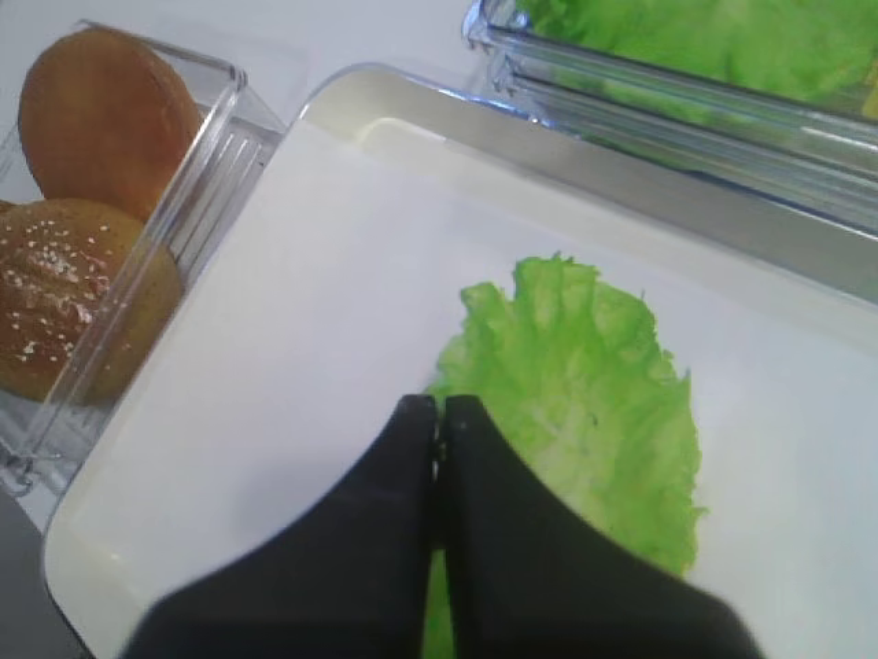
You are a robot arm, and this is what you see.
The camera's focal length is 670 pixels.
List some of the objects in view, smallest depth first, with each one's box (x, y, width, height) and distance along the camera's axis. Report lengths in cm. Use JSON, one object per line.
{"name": "clear plastic container", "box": [464, 0, 414, 233], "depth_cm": 16.9}
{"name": "green lettuce leaf", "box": [517, 0, 361, 122], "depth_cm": 19.8}
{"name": "white tray", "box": [45, 67, 833, 592], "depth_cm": 27.7}
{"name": "clear plastic container", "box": [0, 37, 287, 457], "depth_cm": 27.7}
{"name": "hamburger bun", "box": [0, 199, 182, 205], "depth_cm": 29.0}
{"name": "hamburger bun", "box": [18, 27, 184, 194], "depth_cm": 31.9}

